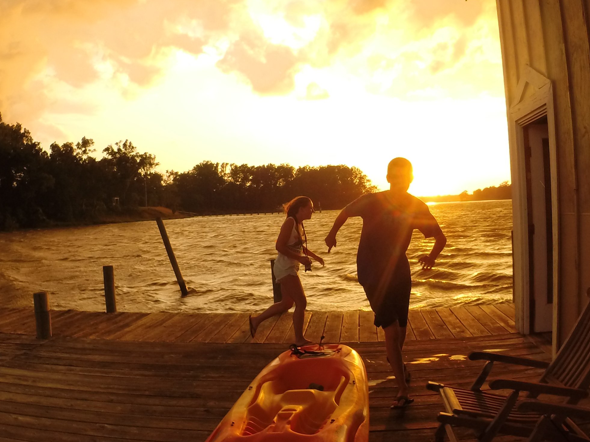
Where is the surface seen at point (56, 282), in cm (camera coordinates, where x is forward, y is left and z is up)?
(1995, 880, -218)

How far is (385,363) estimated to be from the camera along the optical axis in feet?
17.4

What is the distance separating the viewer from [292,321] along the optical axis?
7454mm

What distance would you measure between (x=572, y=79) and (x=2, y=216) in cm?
5330

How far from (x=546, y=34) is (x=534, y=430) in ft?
12.2

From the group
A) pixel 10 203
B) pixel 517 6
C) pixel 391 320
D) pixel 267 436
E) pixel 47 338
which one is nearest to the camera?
pixel 267 436

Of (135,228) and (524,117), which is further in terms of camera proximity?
(135,228)

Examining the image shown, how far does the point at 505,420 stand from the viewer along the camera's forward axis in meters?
2.94

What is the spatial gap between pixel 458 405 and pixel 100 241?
126 ft

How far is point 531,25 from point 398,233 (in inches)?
115

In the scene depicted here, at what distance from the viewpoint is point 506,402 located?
3.05m

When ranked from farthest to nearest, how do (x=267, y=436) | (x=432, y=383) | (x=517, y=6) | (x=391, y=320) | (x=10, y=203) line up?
(x=10, y=203) → (x=517, y=6) → (x=391, y=320) → (x=432, y=383) → (x=267, y=436)

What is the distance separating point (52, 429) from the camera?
4.31 m

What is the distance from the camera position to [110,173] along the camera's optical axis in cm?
6394

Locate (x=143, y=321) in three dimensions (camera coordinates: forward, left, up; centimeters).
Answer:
(811, 227, -149)

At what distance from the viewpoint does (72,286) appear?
18720 millimetres

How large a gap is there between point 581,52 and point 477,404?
294 centimetres

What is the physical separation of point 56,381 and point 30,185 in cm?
5216

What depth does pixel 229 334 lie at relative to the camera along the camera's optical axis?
6968 millimetres

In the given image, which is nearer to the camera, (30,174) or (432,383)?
(432,383)

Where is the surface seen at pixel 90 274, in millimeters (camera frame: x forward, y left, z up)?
(21537, 8175, -2057)

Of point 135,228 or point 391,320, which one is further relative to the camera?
point 135,228

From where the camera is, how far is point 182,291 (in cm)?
1462
